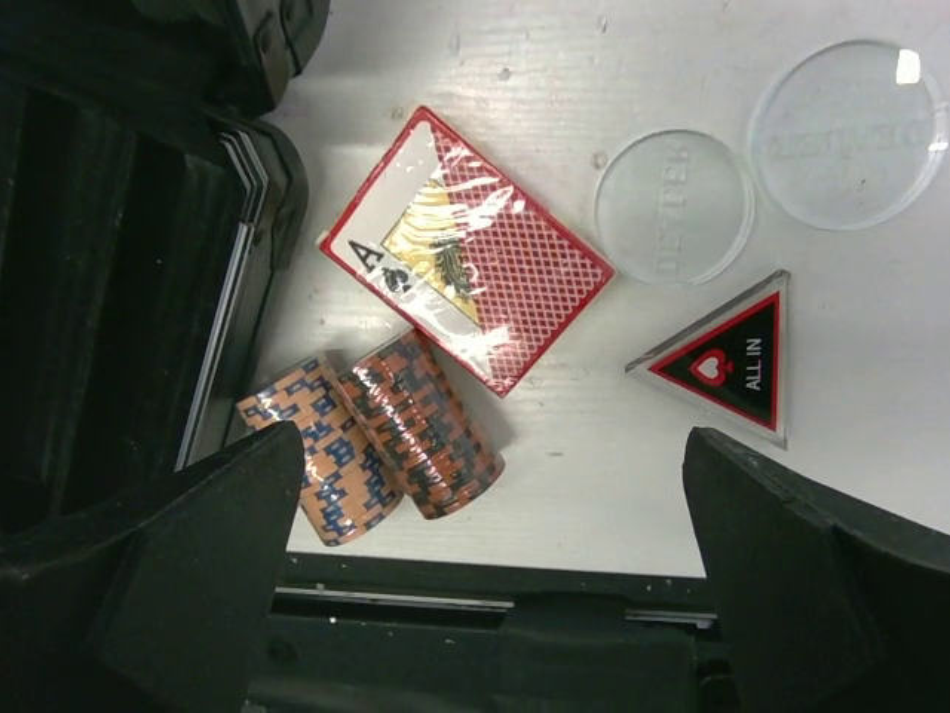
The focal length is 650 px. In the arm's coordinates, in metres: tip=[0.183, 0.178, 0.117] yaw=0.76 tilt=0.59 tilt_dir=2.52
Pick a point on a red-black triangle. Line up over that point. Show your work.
Red-black triangle: at (725, 364)
Going straight down, the gripper lands at: (525, 331)
Gap right in the image ≈ 0.077 m
Gap up in the image ≈ -0.014 m
Image right, in the arm's axes = (cos(yaw), sin(yaw)) = (cos(0.76), sin(0.76)) = (0.725, 0.689)
Image up, in the arm's axes = (-sin(yaw), cos(yaw)) = (-0.689, 0.725)
Move = gap right · image right + gap up · image up = 0.077 · (0.725, 0.689) + (-0.014) · (-0.689, 0.725) = (0.065, 0.043) m
Target = tip + move = (0.183, 0.178) + (0.065, 0.043) = (0.248, 0.221) m
Length of the move = √(0.065² + 0.043²) = 0.078 m
Already lined up (within 0.02 m)? 0.078 ≥ 0.02, so no
